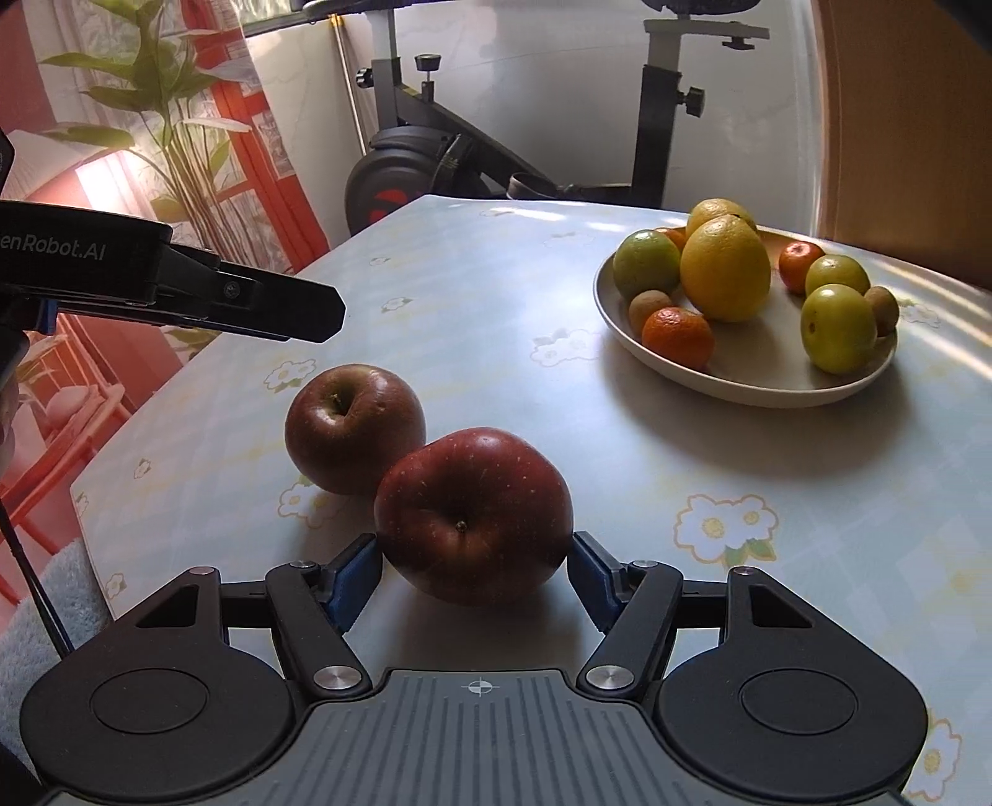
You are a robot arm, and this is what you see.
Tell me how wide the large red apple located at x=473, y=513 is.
The real-world width of the large red apple located at x=473, y=513 is close to 0.054 metres.
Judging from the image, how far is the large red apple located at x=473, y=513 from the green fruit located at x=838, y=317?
Taking depth into account, the large red apple located at x=473, y=513 and the green fruit located at x=838, y=317 are 0.206 metres apart.
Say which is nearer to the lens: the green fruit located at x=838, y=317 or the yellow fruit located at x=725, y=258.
Depth-wise, of the green fruit located at x=838, y=317 and the yellow fruit located at x=725, y=258, the nearer is the green fruit.
